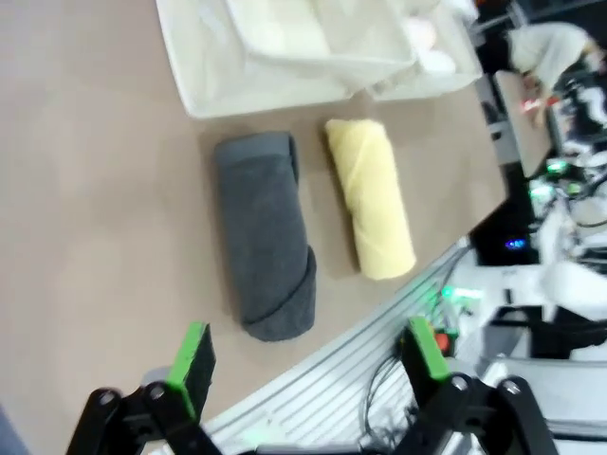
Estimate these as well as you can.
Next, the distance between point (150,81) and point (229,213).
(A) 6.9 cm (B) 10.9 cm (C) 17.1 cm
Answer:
C
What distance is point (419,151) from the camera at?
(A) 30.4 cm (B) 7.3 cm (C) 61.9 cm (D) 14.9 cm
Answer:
C
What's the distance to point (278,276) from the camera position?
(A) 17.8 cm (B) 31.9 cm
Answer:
B
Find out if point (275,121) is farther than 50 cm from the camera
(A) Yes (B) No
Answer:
B
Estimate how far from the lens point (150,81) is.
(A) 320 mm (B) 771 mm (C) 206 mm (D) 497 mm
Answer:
A
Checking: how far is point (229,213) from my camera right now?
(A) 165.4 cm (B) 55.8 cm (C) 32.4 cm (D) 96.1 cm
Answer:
C
